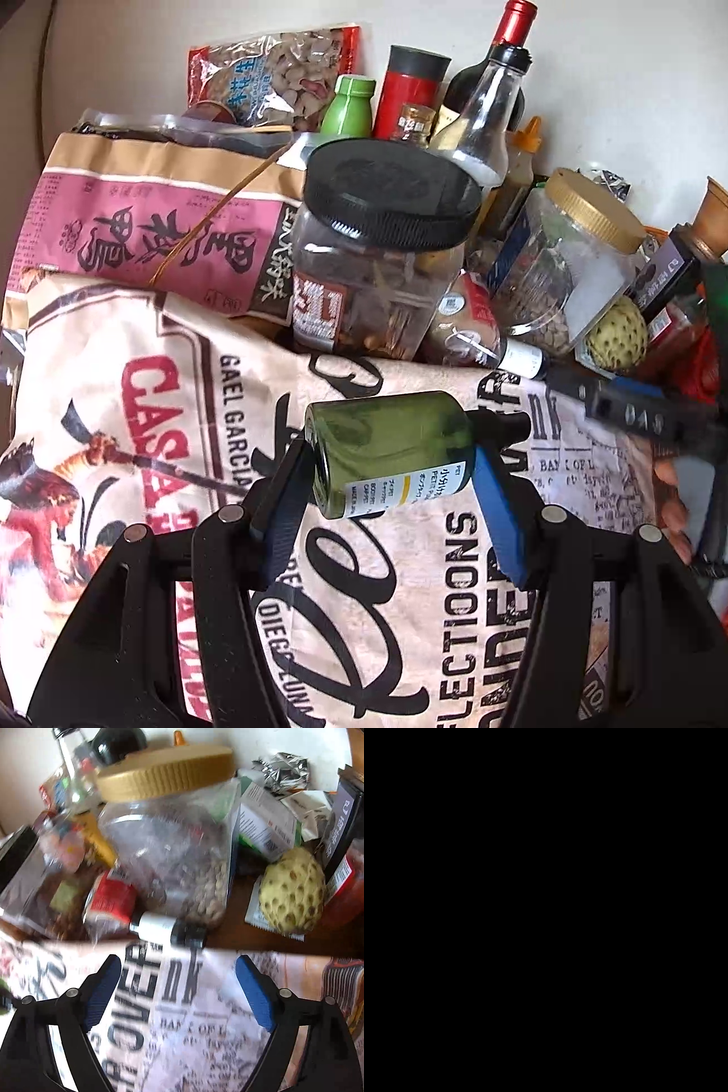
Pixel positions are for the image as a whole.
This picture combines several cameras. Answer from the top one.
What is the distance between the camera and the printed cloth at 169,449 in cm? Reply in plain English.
The camera is 18.5 centimeters from the printed cloth at 169,449.
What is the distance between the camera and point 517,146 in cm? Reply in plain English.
The camera is 28.6 centimeters from point 517,146.
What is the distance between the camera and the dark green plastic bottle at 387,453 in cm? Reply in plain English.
The camera is 10.7 centimeters from the dark green plastic bottle at 387,453.
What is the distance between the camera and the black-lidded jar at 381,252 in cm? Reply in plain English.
The camera is 14.6 centimeters from the black-lidded jar at 381,252.
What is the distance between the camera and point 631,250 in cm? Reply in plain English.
The camera is 18.1 centimeters from point 631,250.
